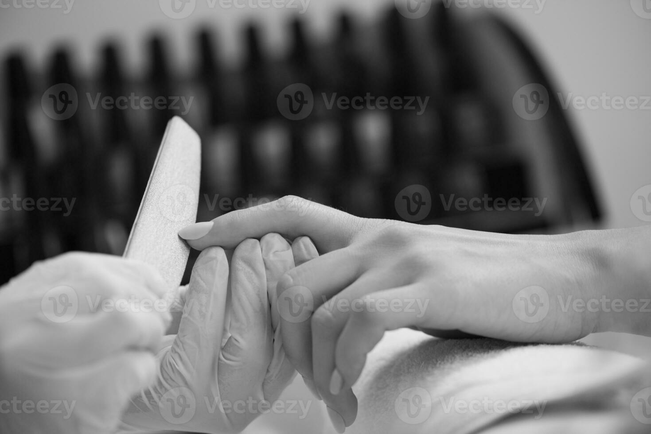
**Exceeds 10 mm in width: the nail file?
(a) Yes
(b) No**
(a)

